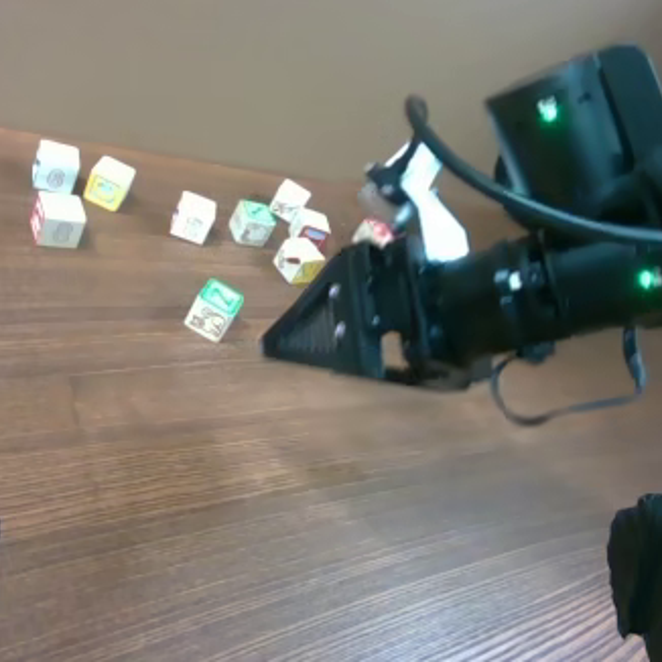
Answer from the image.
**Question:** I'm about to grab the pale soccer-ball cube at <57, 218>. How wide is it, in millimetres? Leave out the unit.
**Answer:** 37

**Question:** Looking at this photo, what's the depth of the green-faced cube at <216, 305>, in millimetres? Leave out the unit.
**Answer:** 484

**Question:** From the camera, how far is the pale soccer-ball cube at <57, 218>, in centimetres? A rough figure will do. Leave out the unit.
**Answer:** 47

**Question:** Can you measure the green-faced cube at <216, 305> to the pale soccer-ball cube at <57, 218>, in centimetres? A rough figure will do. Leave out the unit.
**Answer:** 13

